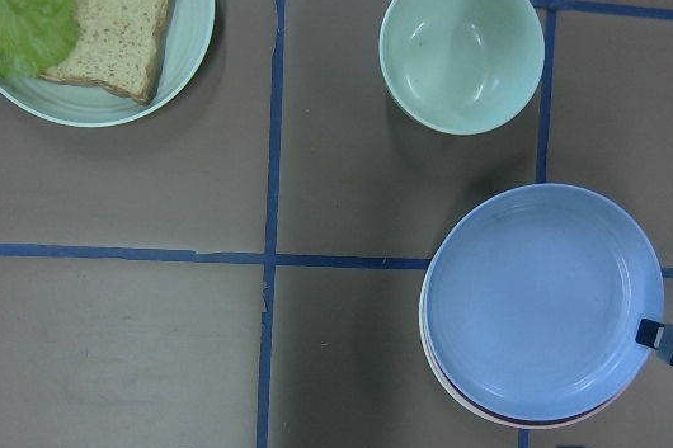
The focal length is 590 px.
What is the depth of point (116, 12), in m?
0.480
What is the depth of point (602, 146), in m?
0.545
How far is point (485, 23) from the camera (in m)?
0.509
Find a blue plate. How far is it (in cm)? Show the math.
Position in the image: (542, 282)
Edges: (435, 357), (652, 248)
Apparent span = √((652 - 435)² + (357 - 248)²) = 243 px
True span ≈ 20.5 cm
Distance = focal length × true span / apparent span = 590 × 20.5 / 243 = 49.8 cm
